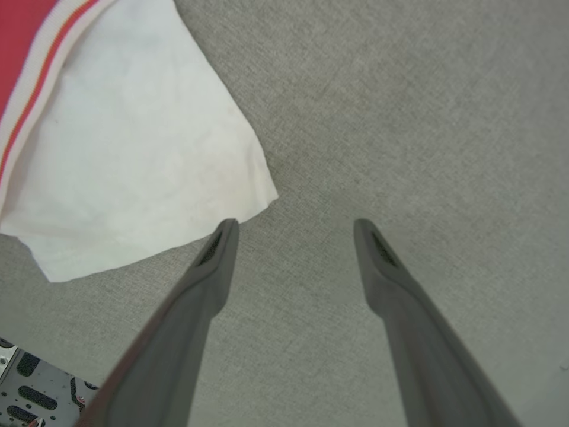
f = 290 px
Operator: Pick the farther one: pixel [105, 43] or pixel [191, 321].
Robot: Pixel [105, 43].
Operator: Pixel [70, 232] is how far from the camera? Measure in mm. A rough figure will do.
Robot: About 159 millimeters.
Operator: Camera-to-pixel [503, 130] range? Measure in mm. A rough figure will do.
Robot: About 172 millimeters.
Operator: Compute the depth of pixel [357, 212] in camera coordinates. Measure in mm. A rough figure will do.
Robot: About 172 millimeters.
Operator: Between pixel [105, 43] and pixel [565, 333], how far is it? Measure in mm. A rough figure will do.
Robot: About 372 millimeters.
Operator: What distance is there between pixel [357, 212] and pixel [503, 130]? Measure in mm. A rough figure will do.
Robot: About 105 millimeters.
